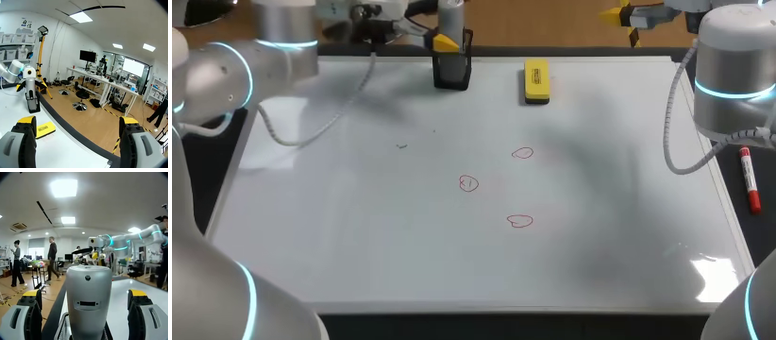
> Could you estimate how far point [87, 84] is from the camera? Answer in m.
3.57 meters
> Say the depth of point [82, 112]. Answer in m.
1.59 meters
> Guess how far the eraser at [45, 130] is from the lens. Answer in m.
0.23 meters
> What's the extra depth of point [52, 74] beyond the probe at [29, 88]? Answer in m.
2.44 meters
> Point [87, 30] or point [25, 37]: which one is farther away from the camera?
point [87, 30]
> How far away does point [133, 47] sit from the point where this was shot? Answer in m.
3.02 meters
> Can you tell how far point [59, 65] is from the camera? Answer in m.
2.87 meters
